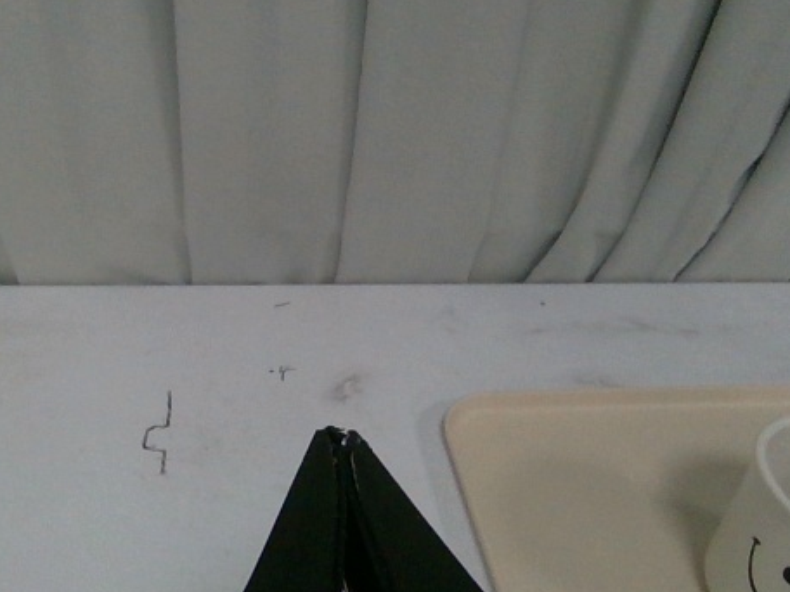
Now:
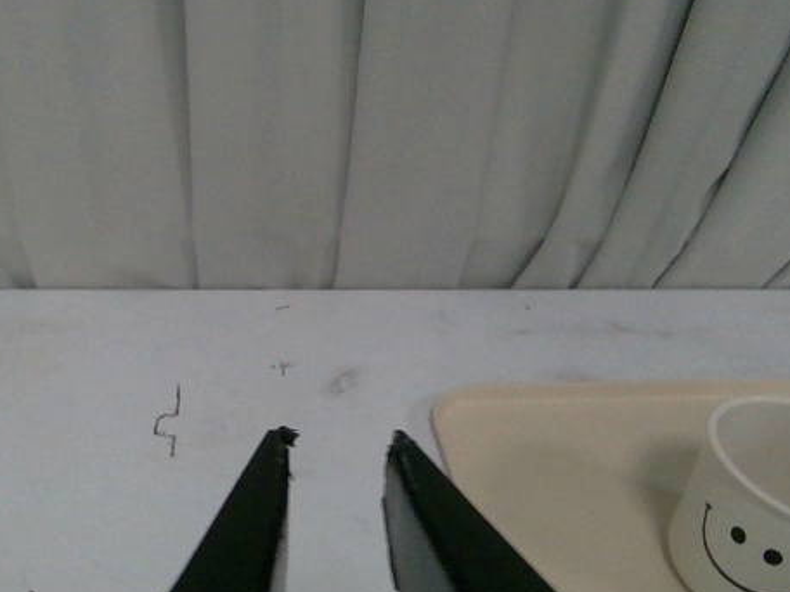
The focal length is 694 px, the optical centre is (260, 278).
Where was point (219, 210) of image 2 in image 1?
[212, 202]
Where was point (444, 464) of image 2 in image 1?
[456, 480]
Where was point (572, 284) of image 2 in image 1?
[589, 278]
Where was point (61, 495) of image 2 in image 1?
[41, 519]
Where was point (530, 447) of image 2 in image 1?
[550, 461]
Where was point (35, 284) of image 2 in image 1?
[17, 280]
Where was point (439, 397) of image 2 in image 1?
[449, 404]
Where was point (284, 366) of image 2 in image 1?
[284, 370]
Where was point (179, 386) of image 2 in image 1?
[170, 394]
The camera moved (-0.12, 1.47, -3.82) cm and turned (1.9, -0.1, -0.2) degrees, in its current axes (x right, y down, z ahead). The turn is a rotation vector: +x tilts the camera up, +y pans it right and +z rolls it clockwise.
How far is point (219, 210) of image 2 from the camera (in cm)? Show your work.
Match in image 1: (212, 202)
Lens distortion: small
Without the rotation = (212, 202) rotated by (-1.9, 0.1, 0.2) degrees = (214, 225)
Parallax in y = 225 - 210 = 15 px
Pixels from centre = 225 - 278 = -53 px
Depth = (focal length × move down - pixels from centre × move ahead) / parallax = (694 × 1.47 - (-53) × (-3.82)) / 15 = (1020.18 - 202.46) / 15 = 817.72 / 15 = 54.5 cm
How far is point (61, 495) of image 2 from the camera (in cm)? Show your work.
Match in image 1: (41, 519)
Lens distortion: small
Without the rotation = (41, 519) rotated by (-1.9, 0.1, 0.2) degrees = (39, 544)
Parallax in y = 544 - 495 = 49 px
Pixels from centre = 544 - 278 = 266 px
Depth = (focal length × move down - pixels from centre × move ahead) / parallax = (694 × 1.47 - 266 × (-3.82)) / 49 = (1020.18 - (-1016.12)) / 49 = 2036.3 / 49 = 41.6 cm
